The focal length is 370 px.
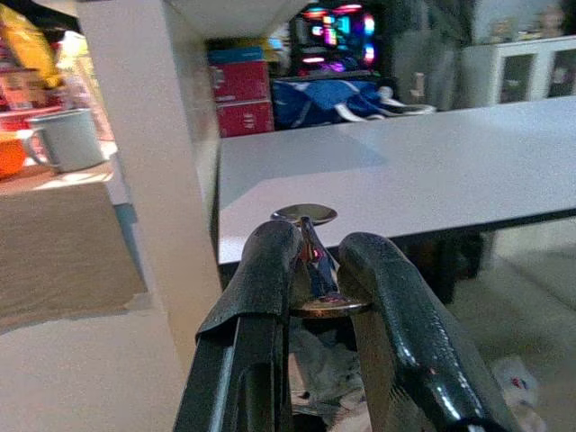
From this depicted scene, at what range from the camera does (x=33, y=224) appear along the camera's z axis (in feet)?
1.520

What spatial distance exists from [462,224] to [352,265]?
388mm

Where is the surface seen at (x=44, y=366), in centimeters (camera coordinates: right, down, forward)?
(-38.9, 24.0, 57.6)

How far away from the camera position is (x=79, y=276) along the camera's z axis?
0.506m

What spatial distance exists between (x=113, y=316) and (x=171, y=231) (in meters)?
0.177

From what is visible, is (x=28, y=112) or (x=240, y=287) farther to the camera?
(x=28, y=112)

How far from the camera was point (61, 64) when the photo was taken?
0.766m

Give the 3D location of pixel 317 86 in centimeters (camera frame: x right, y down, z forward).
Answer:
(8.0, -38.9, 110.7)

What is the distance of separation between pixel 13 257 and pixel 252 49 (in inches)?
30.10

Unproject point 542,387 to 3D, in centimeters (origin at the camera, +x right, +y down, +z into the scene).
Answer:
(67.3, 46.1, 97.5)

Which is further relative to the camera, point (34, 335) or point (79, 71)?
point (79, 71)

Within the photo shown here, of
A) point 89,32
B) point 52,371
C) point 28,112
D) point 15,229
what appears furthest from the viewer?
point 28,112

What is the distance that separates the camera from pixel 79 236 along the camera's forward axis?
478mm

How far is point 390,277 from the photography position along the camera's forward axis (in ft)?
0.237

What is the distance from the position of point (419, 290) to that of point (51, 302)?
59.1 centimetres

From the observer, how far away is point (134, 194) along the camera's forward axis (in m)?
0.462

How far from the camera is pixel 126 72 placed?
40.0 cm

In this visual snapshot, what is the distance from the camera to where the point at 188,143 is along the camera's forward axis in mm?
441

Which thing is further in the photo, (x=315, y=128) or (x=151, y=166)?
(x=315, y=128)

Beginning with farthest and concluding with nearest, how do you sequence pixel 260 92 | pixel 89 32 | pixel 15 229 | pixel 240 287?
pixel 260 92 > pixel 15 229 > pixel 89 32 > pixel 240 287

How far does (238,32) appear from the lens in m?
0.914

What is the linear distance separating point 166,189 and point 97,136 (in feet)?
0.567
